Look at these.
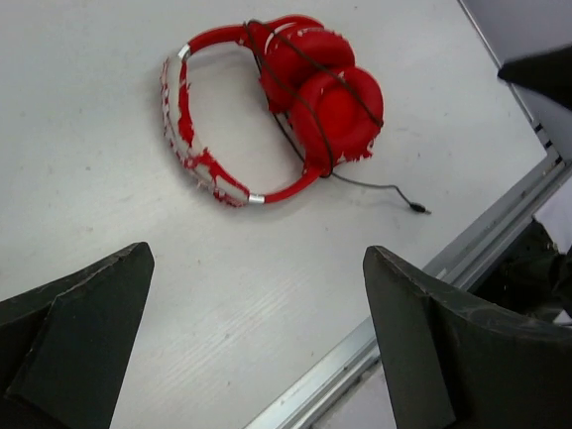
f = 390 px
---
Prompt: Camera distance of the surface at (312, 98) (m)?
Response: 0.348 m

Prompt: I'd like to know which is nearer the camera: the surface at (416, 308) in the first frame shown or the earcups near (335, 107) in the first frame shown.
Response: The surface at (416, 308) in the first frame shown

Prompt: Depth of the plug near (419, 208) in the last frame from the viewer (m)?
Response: 0.440 m

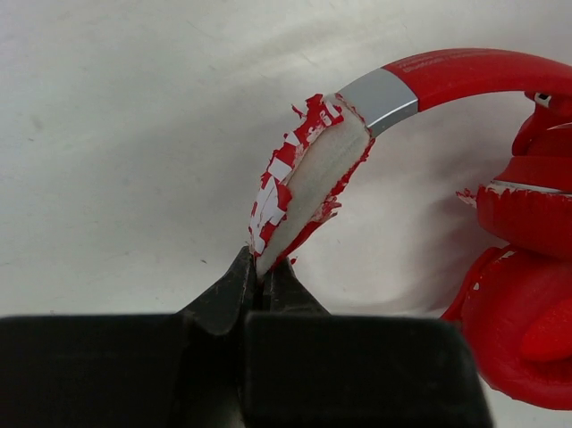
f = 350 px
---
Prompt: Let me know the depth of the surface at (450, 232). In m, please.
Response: 0.208 m

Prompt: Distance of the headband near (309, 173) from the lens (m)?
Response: 0.097 m

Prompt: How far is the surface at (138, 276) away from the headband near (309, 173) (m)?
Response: 0.159 m

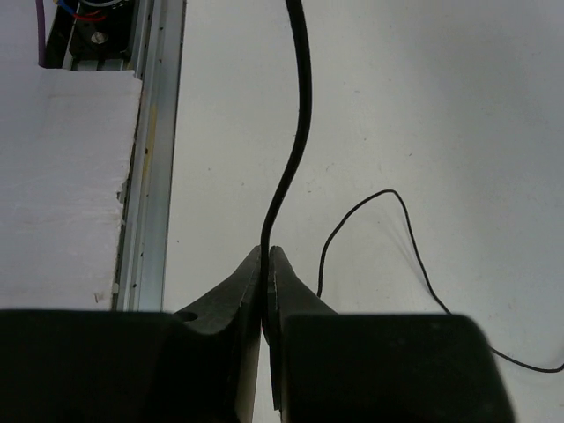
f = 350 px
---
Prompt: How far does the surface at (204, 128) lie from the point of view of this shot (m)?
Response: 0.369 m

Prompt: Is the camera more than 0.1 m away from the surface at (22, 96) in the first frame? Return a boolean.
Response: True

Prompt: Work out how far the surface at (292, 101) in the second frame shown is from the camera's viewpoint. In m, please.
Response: 0.182 m

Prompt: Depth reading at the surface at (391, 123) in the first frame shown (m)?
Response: 0.457 m

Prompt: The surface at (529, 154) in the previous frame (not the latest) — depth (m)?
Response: 0.140 m

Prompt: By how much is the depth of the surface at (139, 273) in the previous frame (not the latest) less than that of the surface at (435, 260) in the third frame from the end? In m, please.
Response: 0.227 m

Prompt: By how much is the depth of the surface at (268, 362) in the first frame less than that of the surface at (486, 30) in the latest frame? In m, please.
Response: 0.112 m

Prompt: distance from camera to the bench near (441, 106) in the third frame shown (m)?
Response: 0.390 m

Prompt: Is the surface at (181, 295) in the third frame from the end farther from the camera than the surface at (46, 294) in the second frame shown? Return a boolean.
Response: True

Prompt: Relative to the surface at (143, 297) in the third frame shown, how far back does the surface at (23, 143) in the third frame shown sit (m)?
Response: 0.061 m

